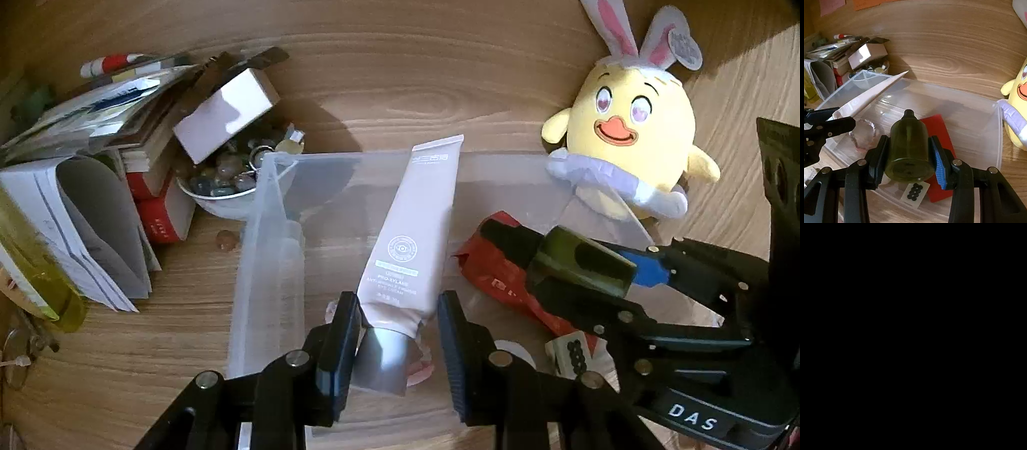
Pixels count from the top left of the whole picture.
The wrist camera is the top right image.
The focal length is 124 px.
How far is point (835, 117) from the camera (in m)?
0.139
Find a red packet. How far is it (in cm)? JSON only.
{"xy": [936, 127], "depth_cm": 18.2}
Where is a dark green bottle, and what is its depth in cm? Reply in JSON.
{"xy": [908, 143], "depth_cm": 9.5}
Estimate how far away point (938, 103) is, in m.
0.199
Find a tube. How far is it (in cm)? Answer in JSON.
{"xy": [874, 94], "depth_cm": 15.5}
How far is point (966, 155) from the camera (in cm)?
17.2
